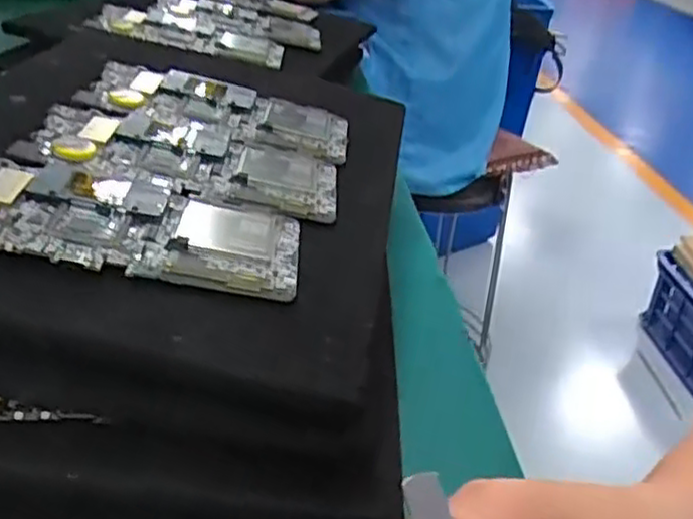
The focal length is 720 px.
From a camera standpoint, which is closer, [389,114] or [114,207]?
[114,207]

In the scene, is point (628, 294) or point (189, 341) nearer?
point (189, 341)

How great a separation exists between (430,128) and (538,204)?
2.973 feet

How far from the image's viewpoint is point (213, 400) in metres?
0.25

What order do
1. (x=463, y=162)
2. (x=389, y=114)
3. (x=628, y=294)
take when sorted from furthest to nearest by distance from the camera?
(x=628, y=294) → (x=463, y=162) → (x=389, y=114)

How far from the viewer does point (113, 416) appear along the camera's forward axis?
10.07 inches

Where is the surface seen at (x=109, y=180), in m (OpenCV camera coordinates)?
(-0.106, -0.035, 0.322)

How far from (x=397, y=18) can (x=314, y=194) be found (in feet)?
2.21

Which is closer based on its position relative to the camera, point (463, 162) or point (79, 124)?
point (79, 124)

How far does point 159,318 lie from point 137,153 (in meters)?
0.12

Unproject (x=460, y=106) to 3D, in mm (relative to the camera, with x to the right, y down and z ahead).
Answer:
(172, -231, 1096)

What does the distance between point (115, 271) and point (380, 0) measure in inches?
30.73

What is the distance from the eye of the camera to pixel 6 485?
0.24 metres

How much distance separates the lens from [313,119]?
0.45m

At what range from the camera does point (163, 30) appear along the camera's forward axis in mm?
559

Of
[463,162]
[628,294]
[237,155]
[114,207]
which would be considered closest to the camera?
[114,207]

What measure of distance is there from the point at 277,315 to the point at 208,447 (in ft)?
0.18

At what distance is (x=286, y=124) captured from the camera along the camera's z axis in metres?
0.43

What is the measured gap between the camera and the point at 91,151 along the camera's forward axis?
348 mm

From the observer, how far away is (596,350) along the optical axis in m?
2.22

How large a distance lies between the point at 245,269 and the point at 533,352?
6.594 feet

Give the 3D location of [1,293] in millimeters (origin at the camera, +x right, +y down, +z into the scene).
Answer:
(-121, 12, 253)

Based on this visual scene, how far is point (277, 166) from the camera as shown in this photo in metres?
0.38
